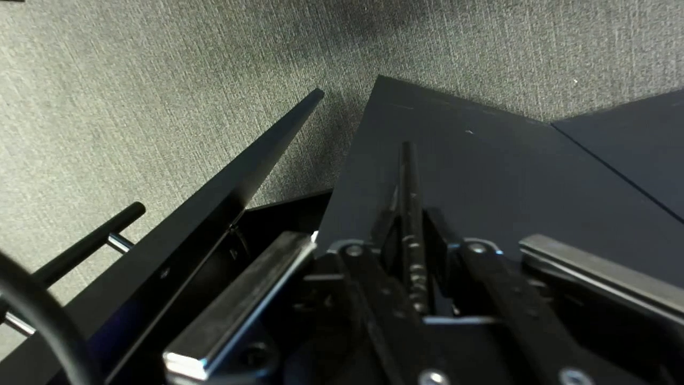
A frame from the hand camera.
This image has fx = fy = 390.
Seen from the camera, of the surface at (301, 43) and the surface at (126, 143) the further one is the surface at (126, 143).
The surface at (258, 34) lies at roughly 844 mm from the camera.
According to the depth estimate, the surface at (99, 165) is 1015 mm from the camera.
